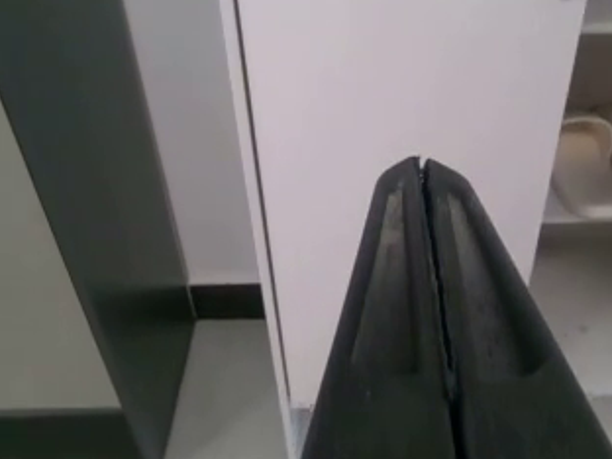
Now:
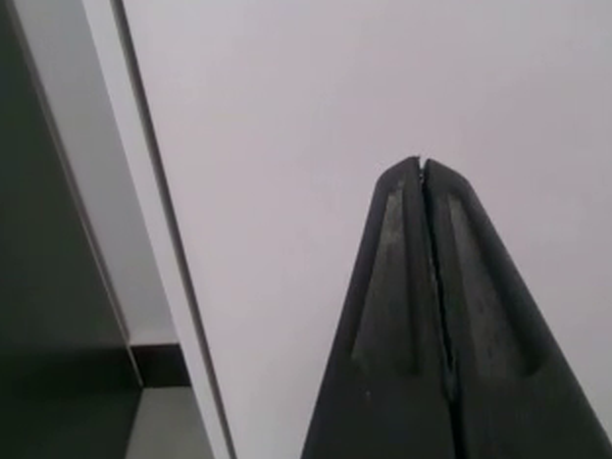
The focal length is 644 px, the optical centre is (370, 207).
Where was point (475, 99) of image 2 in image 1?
[409, 110]
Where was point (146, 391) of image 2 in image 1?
[199, 322]
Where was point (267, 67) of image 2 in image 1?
[307, 94]
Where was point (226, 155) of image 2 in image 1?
[284, 138]
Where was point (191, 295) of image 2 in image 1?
[261, 214]
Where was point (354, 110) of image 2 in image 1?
[349, 115]
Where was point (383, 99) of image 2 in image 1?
[363, 110]
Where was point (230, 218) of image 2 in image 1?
[285, 171]
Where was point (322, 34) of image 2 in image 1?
[333, 79]
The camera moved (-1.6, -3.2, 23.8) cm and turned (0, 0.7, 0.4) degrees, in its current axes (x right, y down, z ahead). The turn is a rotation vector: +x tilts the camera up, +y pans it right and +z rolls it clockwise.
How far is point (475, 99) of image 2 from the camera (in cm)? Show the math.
Same point in image 1: (409, 110)
Lens distortion: small
Corrected for the turn = (409, 110) rotated by (0, -0.7, -0.4) degrees = (400, 110)
Shift in x = 400 - 475 = -75 px
Pixels from centre = 400 - 370 = 30 px
Depth = (focal length × move right - pixels from centre × move ahead) / shift = (644 × (-1.6) - 30 × 23.8) / (-75) = (-1030.4 - 714) / (-75) = -1744.4 / (-75) = 23.3 cm
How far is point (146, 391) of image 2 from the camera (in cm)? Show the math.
Same point in image 1: (199, 322)
Lens distortion: small
Corrected for the turn = (199, 322) rotated by (0, -0.7, -0.4) degrees = (191, 324)
Shift in y = 324 - 391 = -67 px
Pixels from centre = 324 - 207 = 117 px
Depth = (focal length × move down - pixels from centre × move ahead) / shift = (644 × (-3.2) - 117 × 23.8) / (-67) = (-2060.8 - 2784.6) / (-67) = -4845.4 / (-67) = 72.3 cm
